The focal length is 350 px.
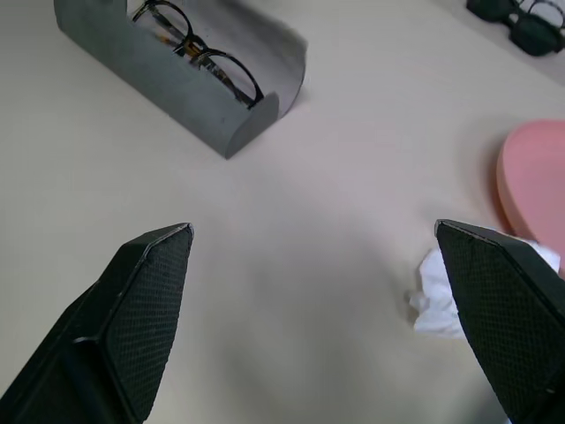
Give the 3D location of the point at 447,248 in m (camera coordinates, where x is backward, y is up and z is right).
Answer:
(-0.094, -0.011, 0.046)

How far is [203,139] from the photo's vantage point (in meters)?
0.23

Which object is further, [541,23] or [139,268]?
[541,23]

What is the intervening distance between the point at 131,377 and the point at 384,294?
168 mm

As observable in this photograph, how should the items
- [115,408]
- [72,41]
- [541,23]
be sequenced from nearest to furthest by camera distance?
[115,408], [72,41], [541,23]

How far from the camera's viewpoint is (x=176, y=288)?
0.09 metres

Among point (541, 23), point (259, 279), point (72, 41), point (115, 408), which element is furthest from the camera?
point (541, 23)

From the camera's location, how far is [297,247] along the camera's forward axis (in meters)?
0.21

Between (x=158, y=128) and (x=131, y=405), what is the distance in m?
0.20

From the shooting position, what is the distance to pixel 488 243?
76 millimetres

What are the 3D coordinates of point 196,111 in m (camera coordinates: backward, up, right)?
(-0.214, 0.060, -0.050)

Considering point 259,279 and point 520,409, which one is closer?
point 520,409

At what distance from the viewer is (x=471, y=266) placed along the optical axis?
0.269 feet

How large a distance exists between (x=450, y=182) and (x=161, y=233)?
24.9 cm

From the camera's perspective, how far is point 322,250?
21.1cm

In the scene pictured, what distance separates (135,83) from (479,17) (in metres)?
0.49

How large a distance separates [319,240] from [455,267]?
0.412 ft

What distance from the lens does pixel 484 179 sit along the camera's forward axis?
284mm

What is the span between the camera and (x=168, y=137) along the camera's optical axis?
0.753 ft

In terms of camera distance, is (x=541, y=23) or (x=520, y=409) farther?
(x=541, y=23)

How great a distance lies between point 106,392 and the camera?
0.194 feet

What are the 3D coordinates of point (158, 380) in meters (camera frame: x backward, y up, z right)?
(-0.074, -0.037, -0.026)
